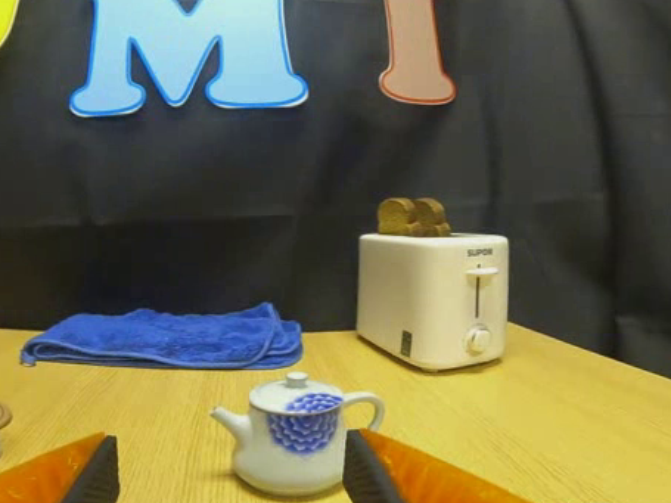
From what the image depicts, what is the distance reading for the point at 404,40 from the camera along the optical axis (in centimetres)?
73.2

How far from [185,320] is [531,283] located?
58.3 cm

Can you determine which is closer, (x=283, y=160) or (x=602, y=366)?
(x=602, y=366)

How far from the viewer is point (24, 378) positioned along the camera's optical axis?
423 millimetres

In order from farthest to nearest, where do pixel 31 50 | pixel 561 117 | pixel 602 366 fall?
pixel 561 117 → pixel 31 50 → pixel 602 366

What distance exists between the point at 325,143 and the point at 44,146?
1.392 ft

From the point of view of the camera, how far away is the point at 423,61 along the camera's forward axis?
2.445 ft

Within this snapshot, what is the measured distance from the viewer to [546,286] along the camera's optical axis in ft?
2.539

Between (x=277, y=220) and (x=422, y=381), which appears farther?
(x=277, y=220)

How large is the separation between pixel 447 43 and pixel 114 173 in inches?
24.58

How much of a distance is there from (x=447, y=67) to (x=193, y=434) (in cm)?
74.7

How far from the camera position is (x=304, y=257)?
27.89 inches

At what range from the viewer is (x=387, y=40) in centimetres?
72.2

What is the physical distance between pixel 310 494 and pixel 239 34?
0.687 metres

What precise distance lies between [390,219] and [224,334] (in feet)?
0.907

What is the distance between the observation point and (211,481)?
0.278 metres

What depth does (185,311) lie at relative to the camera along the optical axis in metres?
0.674

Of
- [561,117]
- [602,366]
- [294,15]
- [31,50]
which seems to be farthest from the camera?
[561,117]

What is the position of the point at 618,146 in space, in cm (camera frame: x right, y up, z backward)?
(50.1, 19.1, -68.7)

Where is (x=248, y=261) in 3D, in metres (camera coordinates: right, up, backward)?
(-0.128, -0.018, -0.688)

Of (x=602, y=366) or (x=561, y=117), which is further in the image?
(x=561, y=117)

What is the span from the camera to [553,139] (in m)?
0.758

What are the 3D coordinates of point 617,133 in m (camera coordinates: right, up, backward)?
(0.502, 0.217, -0.686)
